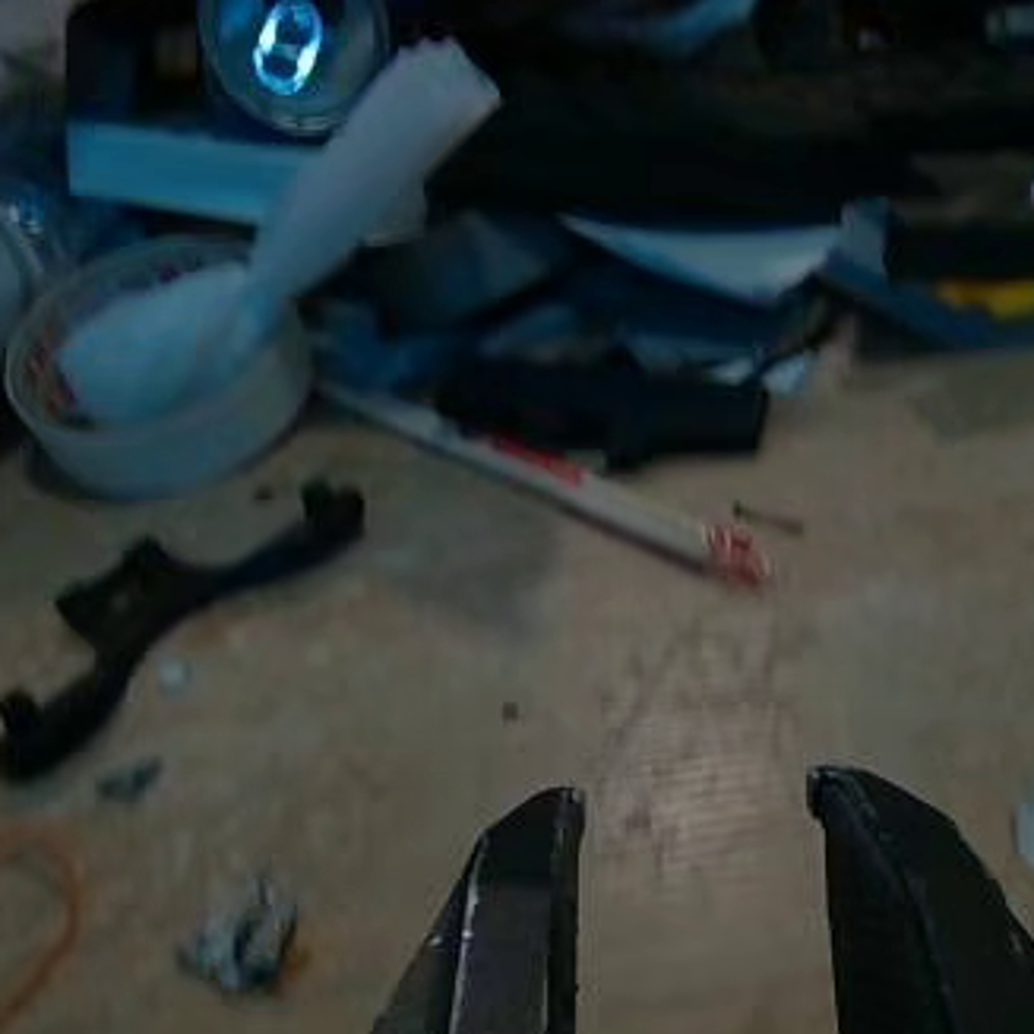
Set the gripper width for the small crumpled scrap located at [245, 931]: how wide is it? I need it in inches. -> Approximately 0.8 in
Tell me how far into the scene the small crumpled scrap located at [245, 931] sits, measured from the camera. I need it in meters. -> Approximately 0.232 m
